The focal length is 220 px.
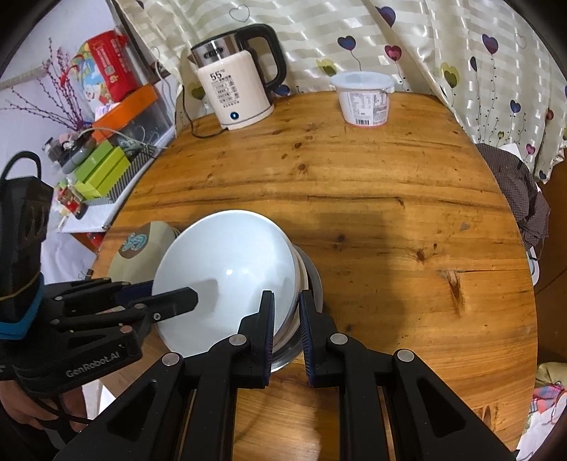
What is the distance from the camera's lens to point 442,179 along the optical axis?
0.236 meters

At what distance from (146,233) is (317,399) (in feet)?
1.035

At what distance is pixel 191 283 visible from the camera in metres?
0.169

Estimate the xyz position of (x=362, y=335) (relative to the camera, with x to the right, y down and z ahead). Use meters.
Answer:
(0.071, 0.085, 0.172)

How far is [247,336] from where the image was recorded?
0.081m

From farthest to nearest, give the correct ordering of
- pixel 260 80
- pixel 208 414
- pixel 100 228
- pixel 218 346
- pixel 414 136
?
pixel 100 228
pixel 260 80
pixel 414 136
pixel 218 346
pixel 208 414

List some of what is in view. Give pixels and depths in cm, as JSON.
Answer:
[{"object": "white bowl", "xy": [227, 277], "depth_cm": 17.8}]

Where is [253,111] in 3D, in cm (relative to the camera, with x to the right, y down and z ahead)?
(-6.8, -29.8, 43.5)

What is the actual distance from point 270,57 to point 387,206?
46.8 cm

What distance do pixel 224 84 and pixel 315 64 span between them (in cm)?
25.0

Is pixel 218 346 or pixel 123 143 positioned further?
pixel 123 143

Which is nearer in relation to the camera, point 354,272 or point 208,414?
point 208,414

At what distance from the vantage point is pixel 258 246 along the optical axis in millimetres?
165

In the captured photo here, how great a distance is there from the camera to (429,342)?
148mm

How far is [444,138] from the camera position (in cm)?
28.1

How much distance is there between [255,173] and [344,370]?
32.0 centimetres

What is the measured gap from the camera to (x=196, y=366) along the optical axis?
0.218 feet

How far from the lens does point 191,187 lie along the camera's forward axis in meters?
0.373
